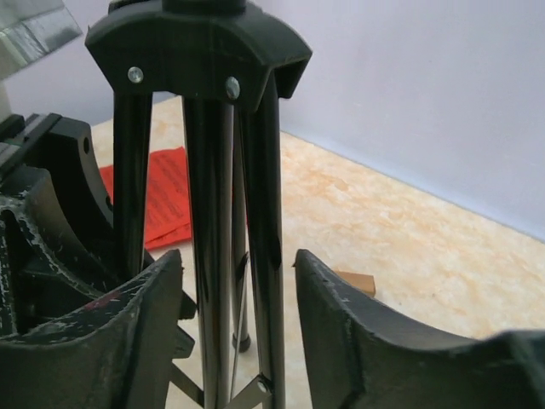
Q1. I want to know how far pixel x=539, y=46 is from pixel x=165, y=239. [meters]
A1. Around 0.535m.

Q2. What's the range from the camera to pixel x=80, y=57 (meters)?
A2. Somewhere near 0.689m.

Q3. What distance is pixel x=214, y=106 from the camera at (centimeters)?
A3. I'd estimate 12.0cm.

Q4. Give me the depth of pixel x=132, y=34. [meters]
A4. The camera is 0.101m from pixel x=132, y=34.

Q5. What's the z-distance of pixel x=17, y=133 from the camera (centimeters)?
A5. About 14.1cm.

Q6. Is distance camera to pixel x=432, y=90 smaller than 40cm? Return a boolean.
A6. false

